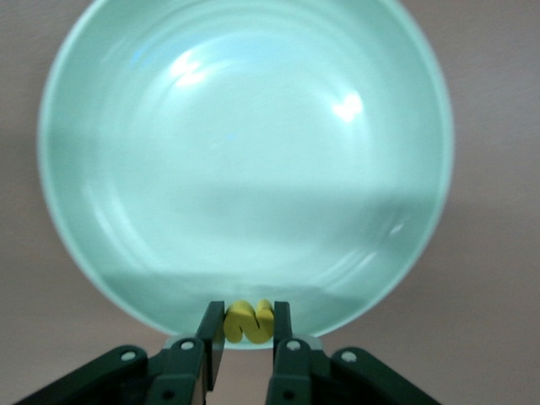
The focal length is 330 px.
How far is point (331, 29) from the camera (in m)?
0.161
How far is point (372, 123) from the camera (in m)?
0.177
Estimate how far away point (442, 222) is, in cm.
20.1
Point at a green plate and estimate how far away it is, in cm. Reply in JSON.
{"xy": [245, 160], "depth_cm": 17.8}
